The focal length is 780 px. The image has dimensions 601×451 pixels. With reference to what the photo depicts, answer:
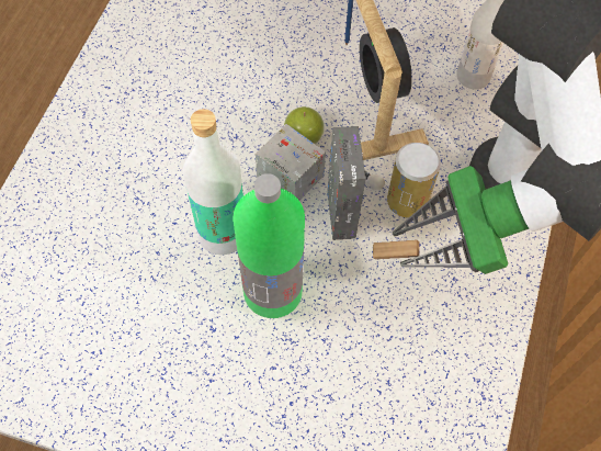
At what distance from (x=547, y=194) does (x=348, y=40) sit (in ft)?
1.802

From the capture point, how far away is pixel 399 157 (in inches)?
44.74

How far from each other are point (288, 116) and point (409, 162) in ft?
0.752

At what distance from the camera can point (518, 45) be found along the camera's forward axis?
85.7 cm

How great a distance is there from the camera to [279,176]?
47.07 inches

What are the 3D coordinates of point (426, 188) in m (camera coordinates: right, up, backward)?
(0.184, 0.055, -1.147)

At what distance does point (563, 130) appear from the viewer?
86.1cm

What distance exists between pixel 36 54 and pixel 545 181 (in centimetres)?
187.8

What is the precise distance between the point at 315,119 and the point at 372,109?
12.9cm

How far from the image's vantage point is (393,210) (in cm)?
122.4

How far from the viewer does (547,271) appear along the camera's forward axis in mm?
2055

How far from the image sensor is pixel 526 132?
1072mm

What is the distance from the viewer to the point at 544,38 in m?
0.825

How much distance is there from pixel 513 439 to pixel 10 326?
1.224 metres

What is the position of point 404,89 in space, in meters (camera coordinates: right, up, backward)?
(0.160, 0.209, -1.204)

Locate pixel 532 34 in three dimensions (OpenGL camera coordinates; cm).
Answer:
(24.8, 20.4, -83.3)

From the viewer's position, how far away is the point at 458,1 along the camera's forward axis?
4.716ft
